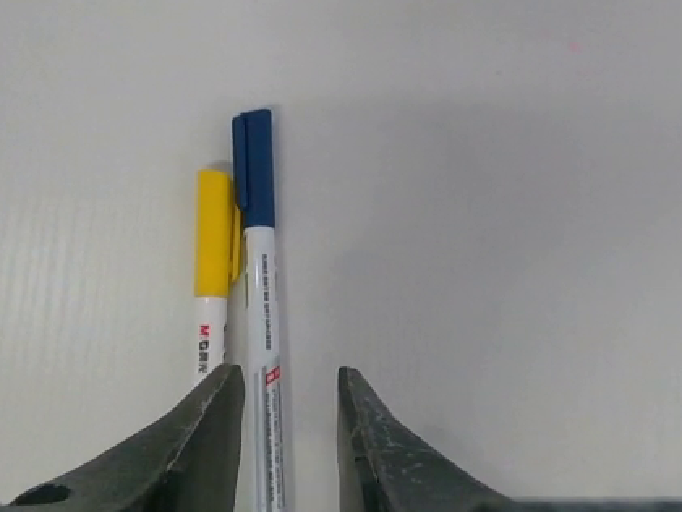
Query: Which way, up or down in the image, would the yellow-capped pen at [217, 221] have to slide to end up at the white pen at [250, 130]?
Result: up
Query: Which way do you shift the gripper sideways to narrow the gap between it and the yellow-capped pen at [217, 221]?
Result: left
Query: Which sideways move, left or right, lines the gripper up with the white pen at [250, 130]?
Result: left
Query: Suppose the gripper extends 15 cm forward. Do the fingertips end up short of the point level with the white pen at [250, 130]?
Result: no
